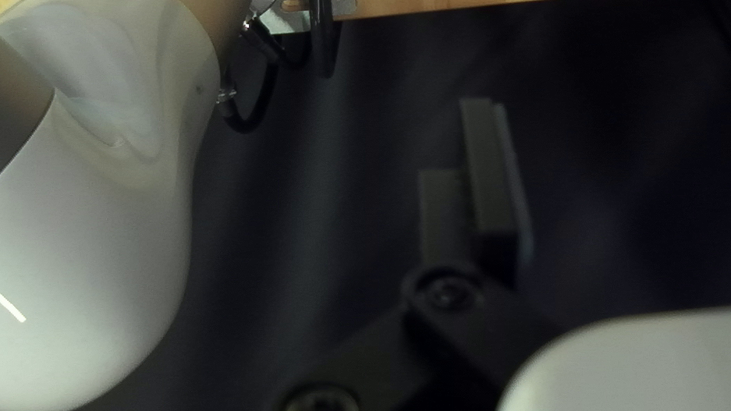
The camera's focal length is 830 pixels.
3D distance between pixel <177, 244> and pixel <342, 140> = 0.508 m
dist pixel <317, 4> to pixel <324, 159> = 0.282 m
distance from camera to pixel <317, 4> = 0.507 m
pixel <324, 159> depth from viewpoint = 0.778 m
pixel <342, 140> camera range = 0.793 m
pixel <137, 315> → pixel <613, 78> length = 0.622 m
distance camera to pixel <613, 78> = 0.793 m
